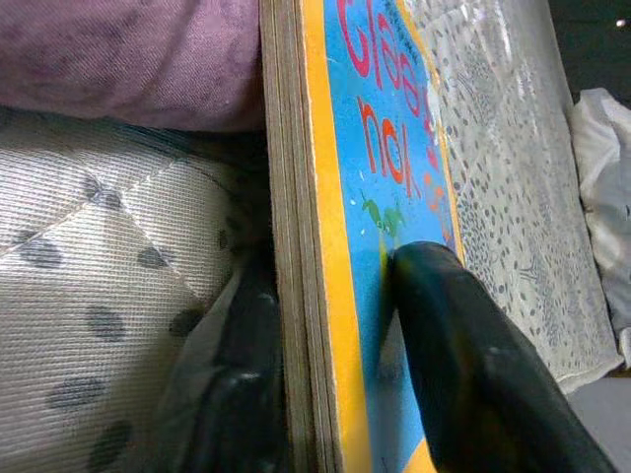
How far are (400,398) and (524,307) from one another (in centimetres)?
27.3

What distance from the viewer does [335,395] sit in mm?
67

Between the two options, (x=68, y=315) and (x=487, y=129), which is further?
(x=487, y=129)

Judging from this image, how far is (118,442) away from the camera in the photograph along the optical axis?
0.07 metres

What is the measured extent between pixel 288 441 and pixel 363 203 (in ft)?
0.17

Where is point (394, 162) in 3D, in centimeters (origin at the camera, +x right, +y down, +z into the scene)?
(2.4, -2.4, 12.7)

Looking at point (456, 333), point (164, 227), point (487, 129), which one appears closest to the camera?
point (456, 333)

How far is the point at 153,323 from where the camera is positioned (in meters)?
0.08

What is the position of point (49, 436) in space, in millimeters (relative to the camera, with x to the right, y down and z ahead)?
(-45, 33, 67)

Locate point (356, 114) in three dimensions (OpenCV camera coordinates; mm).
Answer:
(10, -31, 104)

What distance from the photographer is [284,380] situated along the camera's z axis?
7.1 centimetres

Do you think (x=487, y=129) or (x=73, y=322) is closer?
(x=73, y=322)

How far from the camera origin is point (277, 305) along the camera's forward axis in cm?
7.5

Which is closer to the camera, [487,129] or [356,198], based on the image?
[356,198]

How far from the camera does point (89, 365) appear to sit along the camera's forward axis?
0.240ft

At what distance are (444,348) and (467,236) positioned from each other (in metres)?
0.19

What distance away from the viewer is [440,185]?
0.20m

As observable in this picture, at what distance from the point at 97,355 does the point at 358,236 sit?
5.6 centimetres

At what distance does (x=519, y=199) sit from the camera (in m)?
0.37

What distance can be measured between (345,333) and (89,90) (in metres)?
0.06

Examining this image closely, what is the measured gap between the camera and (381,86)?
130mm

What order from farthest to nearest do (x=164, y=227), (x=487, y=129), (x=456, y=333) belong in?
1. (x=487, y=129)
2. (x=164, y=227)
3. (x=456, y=333)
